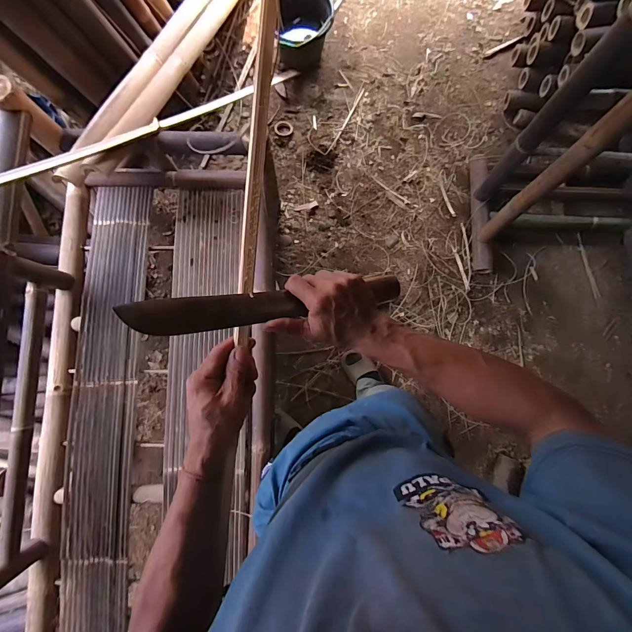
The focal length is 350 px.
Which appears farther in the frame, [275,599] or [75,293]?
[75,293]

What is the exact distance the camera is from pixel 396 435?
0.466m

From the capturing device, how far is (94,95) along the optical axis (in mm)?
1198

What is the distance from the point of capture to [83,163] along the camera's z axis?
3.031ft

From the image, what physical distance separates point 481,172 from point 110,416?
5.334 ft

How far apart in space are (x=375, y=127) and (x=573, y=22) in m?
0.748

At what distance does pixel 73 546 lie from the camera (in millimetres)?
1013

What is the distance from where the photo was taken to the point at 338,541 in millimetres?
297

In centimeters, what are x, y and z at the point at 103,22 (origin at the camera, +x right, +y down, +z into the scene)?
(-66.6, -91.8, 108.7)

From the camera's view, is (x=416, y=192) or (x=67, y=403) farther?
(x=416, y=192)

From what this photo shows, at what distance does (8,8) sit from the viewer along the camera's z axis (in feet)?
3.114

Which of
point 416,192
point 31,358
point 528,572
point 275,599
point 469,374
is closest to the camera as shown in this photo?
point 528,572

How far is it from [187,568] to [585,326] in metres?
1.627

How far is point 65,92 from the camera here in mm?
1152

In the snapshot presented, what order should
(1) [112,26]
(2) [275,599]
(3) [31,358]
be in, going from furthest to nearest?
(1) [112,26], (3) [31,358], (2) [275,599]

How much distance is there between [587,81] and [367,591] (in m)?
1.169

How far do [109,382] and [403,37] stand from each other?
1.847 m

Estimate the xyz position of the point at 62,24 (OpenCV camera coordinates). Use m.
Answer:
(-0.757, -0.869, 1.036)

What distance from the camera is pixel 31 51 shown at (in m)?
1.041

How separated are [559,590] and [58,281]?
128.1 cm

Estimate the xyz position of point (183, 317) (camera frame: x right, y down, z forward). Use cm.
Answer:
(-13.7, 0.2, 35.9)

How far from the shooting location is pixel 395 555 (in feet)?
0.844

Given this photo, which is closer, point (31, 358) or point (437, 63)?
point (31, 358)
